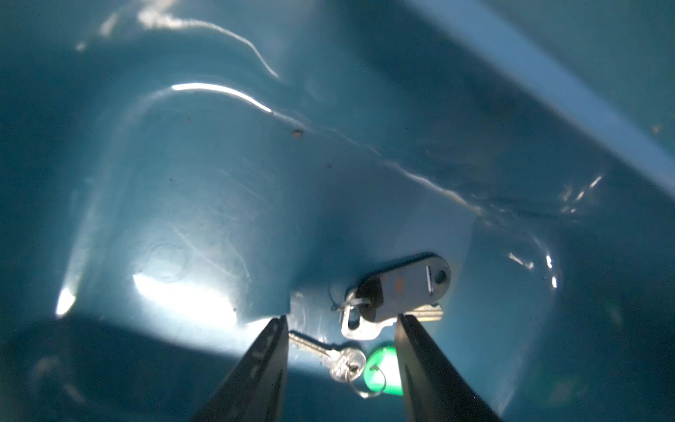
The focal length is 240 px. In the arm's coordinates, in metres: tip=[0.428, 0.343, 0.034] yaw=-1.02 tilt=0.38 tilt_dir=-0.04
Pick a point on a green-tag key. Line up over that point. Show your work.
Green-tag key: pixel (380, 364)
Where the gripper would land: (340, 316)
Offset right in the image ~ 0.021 m
Offset up in the image ~ -0.028 m
Image right, in the arm's axes = (cos(yaw), sin(yaw)) = (cos(-1.02), sin(-1.02)) = (0.523, -0.852)
Image up, in the arm's axes = (-sin(yaw), cos(yaw)) = (0.852, 0.523)
Move = offset right * image right + offset up * image up = 0.021 * (0.523, -0.852) + (-0.028) * (0.852, 0.523) = (-0.013, -0.033) m
New position = tip + move = (0.428, 0.343) + (-0.013, -0.033) = (0.415, 0.310) m
Distance to move = sqrt((-0.013)**2 + (-0.033)**2) = 0.035 m
Lined up to begin with (within 0.02 m)? 0.035 >= 0.02, so no
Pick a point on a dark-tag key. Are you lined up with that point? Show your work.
Dark-tag key: pixel (405, 282)
Where the gripper would land: (340, 316)
Offset right in the image ~ 0.031 m
Offset up in the image ~ 0.014 m
Image right, in the arm's axes = (cos(yaw), sin(yaw)) = (cos(-1.02), sin(-1.02)) = (0.523, -0.852)
Image up, in the arm's axes = (-sin(yaw), cos(yaw)) = (0.852, 0.523)
Move = offset right * image right + offset up * image up = 0.031 * (0.523, -0.852) + 0.014 * (0.852, 0.523) = (0.028, -0.019) m
New position = tip + move = (0.428, 0.343) + (0.028, -0.019) = (0.456, 0.324) m
Distance to move = sqrt(0.028**2 + (-0.019)**2) = 0.034 m
Lined up (within 0.02 m)? 0.034 >= 0.02, so no
